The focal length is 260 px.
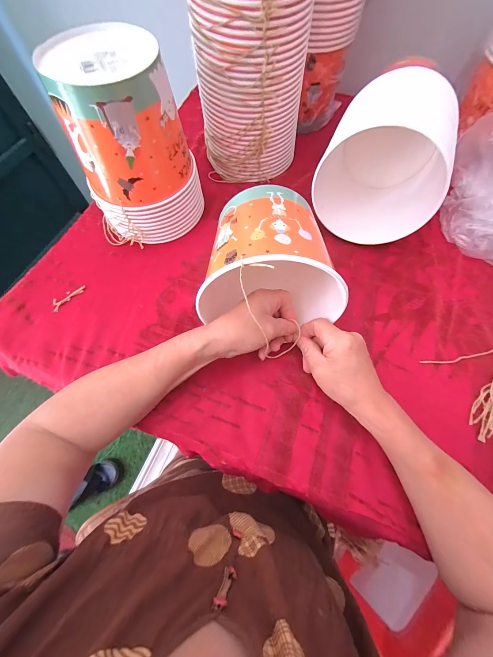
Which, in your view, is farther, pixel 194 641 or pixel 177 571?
pixel 177 571

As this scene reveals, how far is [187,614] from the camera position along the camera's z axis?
0.620ft

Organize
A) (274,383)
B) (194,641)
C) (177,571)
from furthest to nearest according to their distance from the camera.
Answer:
(274,383)
(177,571)
(194,641)

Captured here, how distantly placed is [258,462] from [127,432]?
98.4 cm

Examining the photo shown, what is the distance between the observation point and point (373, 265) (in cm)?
40.3

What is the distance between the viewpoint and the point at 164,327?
1.210ft

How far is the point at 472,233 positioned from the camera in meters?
0.40

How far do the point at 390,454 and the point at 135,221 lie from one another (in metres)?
0.45

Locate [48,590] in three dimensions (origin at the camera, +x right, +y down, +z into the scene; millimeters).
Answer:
(-134, 178, 175)

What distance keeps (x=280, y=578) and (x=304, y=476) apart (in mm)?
93

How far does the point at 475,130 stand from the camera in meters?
0.39

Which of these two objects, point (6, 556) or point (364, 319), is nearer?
point (6, 556)

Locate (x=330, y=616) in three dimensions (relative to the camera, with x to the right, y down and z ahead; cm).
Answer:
(7.2, 24.6, 22.0)

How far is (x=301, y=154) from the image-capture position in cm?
51.9

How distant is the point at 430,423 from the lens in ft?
1.05

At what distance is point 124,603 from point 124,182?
42.2 centimetres

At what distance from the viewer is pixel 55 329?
370mm

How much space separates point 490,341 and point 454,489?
234 mm

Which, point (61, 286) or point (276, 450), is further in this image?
point (61, 286)

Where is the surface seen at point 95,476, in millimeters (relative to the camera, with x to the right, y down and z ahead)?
(-571, 558, 971)

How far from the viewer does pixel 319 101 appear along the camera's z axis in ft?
1.64

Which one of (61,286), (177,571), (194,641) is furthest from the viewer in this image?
(61,286)

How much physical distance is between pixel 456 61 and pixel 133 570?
0.84 metres
